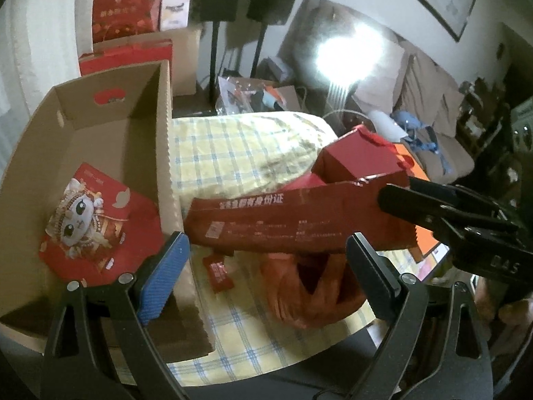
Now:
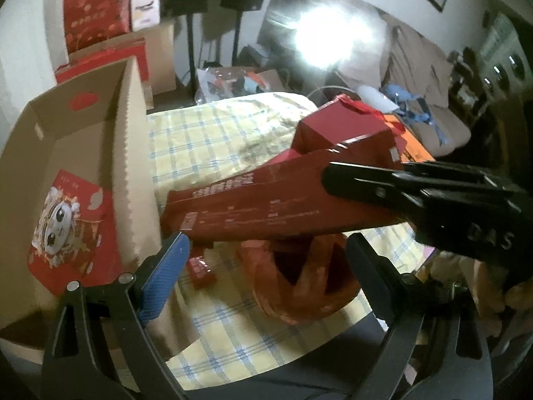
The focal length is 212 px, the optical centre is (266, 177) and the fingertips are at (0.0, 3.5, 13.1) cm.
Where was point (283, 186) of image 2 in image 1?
[310, 209]
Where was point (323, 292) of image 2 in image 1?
[335, 302]
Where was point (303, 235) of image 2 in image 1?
[325, 252]
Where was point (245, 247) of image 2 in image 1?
[271, 258]
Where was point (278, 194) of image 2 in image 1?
[306, 215]
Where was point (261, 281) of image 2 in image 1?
[284, 289]
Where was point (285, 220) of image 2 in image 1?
[311, 239]
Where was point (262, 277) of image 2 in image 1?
[285, 286]
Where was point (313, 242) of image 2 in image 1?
[329, 259]
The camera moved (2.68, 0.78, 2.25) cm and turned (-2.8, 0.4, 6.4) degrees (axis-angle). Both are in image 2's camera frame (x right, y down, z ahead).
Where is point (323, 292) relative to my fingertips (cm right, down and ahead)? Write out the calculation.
Match in image 1: (335, 302)
Lens distortion: too large to triangulate
Depth: about 13.1 cm
Right of the camera: about 4.1 cm
Down from the camera: about 8.2 cm
Offset = (right, down, depth) - fingertips = (4.1, 8.2, 13.1) - (0.0, 3.5, 13.1) = (4.1, 4.7, 0.0) cm
Would the fingertips close on that exact spot? no
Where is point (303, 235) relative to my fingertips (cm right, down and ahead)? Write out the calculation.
Match in image 1: (325, 252)
Lens distortion: too large to triangulate
Depth: about 13.2 cm
Right of the camera: about 2.4 cm
Down from the camera: about 3.8 cm
Offset = (right, down, depth) - fingertips = (2.4, 3.8, 13.2) - (0.0, 3.5, 13.1) = (2.4, 0.3, 0.1) cm
Would the fingertips close on that exact spot? maybe
